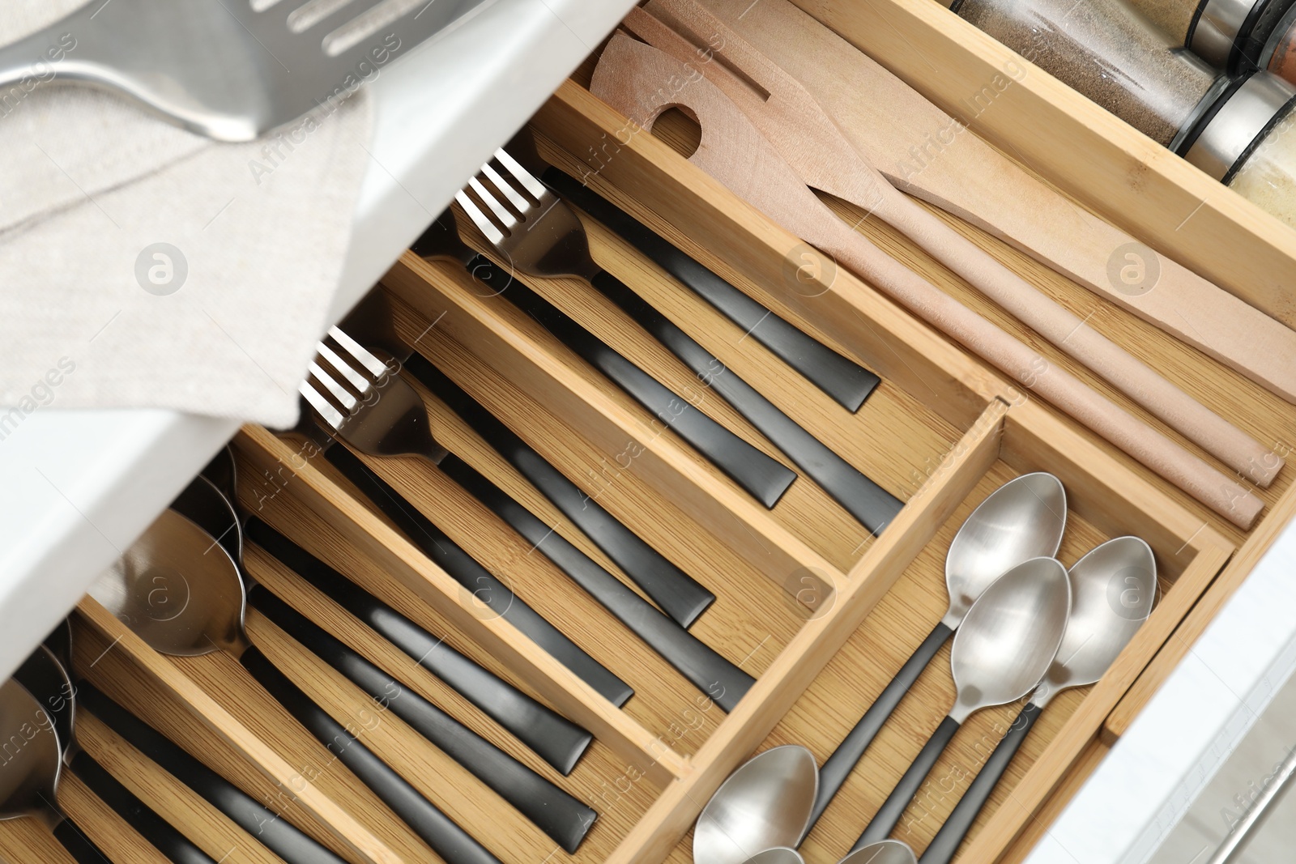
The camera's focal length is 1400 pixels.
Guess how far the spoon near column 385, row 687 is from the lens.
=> 48.6 centimeters.
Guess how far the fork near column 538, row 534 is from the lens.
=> 49.8 centimeters.
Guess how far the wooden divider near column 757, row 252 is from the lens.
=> 50.1 centimeters.
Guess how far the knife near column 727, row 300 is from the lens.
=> 51.7 centimeters.
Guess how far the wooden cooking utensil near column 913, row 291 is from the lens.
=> 49.3 centimeters.
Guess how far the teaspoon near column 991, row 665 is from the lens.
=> 46.8 centimeters.
